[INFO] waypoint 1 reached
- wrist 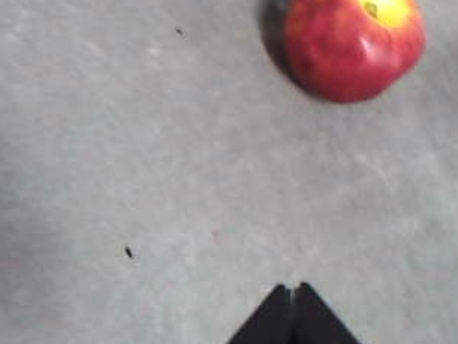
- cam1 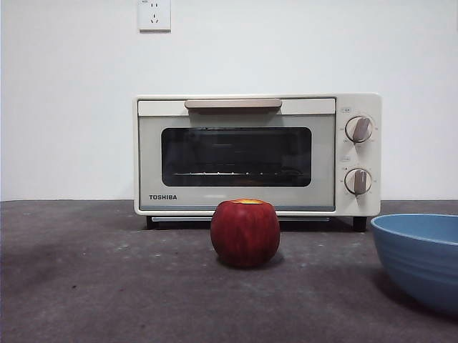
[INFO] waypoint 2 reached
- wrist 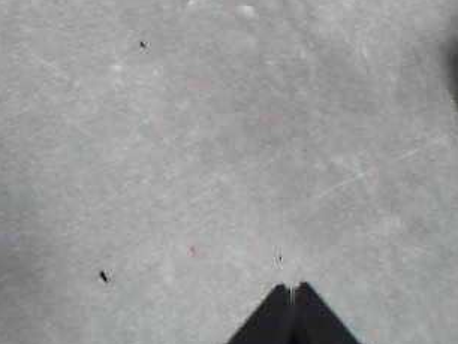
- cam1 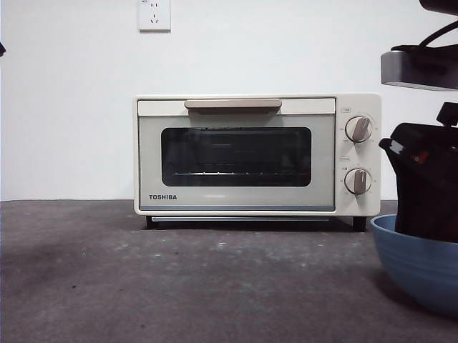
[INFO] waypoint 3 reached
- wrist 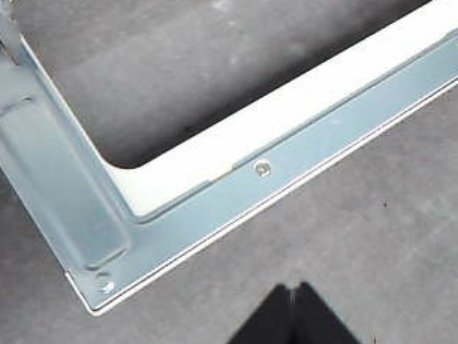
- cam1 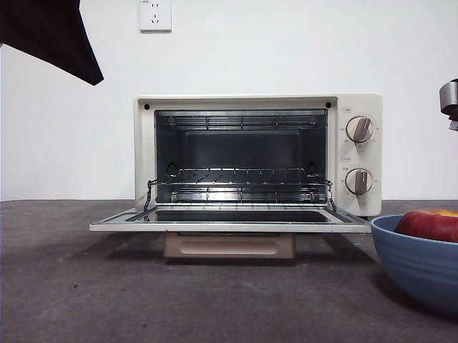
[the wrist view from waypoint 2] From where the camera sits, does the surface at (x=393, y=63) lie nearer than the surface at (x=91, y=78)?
Nope.
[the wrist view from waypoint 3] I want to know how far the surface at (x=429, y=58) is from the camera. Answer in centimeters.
Close to 31.1 centimetres.
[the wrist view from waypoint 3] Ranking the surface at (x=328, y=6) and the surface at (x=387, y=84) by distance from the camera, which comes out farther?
The surface at (x=328, y=6) is further away.
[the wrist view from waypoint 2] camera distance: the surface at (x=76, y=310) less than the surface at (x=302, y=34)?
Yep.
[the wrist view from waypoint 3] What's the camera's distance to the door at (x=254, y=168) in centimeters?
The camera is 28.3 centimetres from the door at (x=254, y=168).
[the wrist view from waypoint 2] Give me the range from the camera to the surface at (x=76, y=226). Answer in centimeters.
Roughly 31.1 centimetres from the viewpoint.
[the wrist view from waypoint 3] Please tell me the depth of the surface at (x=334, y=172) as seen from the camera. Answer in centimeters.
The depth is 33.5 centimetres.
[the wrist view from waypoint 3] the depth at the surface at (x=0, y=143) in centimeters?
That's 26.7 centimetres.
